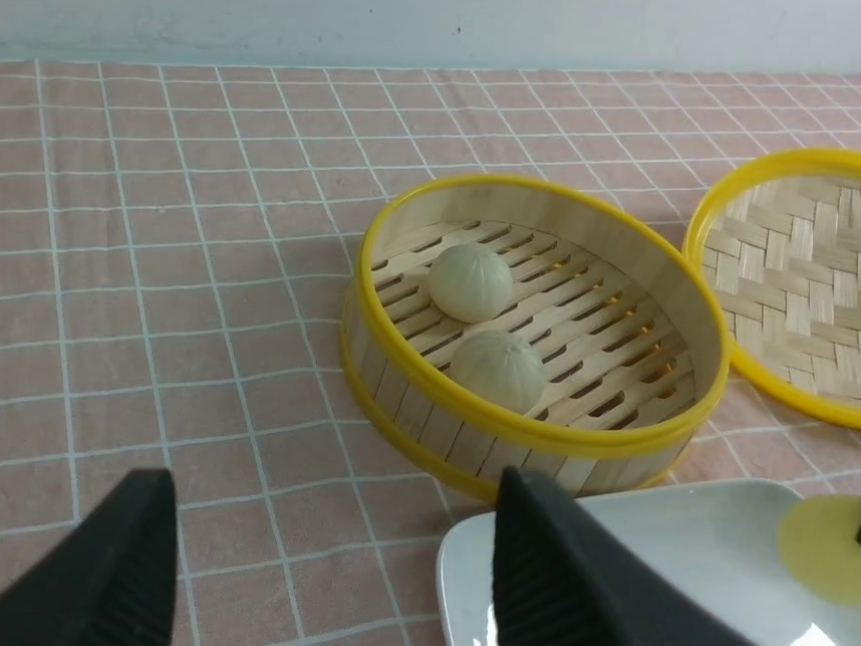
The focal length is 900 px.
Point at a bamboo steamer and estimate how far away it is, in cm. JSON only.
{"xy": [614, 310], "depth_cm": 59.6}
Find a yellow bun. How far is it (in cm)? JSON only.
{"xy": [829, 562], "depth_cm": 43.0}
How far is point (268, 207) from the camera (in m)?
0.650
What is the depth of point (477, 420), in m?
0.469
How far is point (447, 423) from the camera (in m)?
0.480
